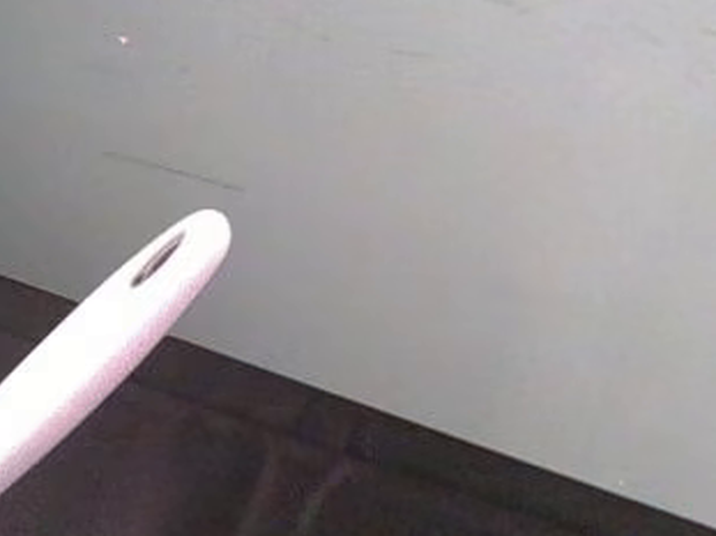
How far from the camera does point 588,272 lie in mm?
664

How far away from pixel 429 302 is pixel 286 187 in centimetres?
14.2

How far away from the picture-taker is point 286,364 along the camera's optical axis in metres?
0.786

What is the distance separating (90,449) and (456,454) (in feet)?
0.497

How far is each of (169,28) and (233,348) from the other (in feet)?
0.893

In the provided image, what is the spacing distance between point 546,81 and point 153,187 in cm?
32.2

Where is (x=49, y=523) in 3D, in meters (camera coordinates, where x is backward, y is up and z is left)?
(-0.311, -0.092, 0.111)

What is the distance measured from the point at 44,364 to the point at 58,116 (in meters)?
0.669

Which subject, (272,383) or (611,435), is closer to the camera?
(272,383)

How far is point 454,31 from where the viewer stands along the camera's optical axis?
24.45 inches

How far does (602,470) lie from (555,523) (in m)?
0.395

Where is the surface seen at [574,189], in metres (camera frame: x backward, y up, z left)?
(-0.642, 0.051, -0.145)

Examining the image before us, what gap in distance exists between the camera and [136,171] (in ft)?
2.447

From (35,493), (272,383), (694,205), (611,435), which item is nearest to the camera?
(35,493)

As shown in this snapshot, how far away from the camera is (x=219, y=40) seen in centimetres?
67.5

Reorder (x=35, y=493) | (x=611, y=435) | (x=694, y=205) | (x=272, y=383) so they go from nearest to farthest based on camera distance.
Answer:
1. (x=35, y=493)
2. (x=272, y=383)
3. (x=694, y=205)
4. (x=611, y=435)

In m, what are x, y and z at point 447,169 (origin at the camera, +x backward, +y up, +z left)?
(-0.664, 0.069, -0.062)

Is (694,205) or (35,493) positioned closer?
(35,493)

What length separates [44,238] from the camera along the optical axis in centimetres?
80.5

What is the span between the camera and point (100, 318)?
0.120 meters

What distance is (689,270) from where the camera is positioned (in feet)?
2.107

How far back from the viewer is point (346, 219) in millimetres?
707
